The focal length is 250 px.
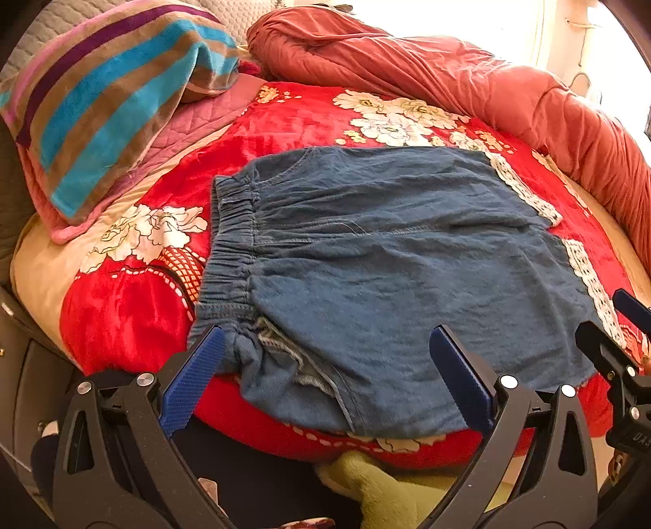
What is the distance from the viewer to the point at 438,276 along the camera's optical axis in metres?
0.20

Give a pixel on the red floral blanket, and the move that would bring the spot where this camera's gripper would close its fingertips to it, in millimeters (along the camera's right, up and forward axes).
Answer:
(135,321), offset (-150, -14, 22)

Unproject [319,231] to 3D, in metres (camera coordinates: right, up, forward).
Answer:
(-0.005, 0.026, 0.223)

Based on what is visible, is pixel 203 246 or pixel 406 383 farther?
pixel 203 246

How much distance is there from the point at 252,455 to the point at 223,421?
1.39 inches

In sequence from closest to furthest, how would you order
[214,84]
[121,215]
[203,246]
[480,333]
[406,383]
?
[406,383] < [480,333] < [203,246] < [121,215] < [214,84]

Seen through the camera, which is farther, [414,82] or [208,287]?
[414,82]

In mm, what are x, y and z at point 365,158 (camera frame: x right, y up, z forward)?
(56, 142, 326)

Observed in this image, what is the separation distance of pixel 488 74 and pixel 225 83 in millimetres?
713

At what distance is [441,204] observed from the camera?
0.26 meters

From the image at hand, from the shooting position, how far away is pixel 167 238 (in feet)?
0.64

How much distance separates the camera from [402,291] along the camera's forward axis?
18.7 cm

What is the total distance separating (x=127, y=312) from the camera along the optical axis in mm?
159

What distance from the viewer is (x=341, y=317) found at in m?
0.16

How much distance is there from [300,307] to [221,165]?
0.840 feet

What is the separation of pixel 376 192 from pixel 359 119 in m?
0.27

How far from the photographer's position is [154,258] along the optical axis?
201 millimetres

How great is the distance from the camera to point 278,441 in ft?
0.40

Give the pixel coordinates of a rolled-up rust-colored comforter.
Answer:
[468, 77]
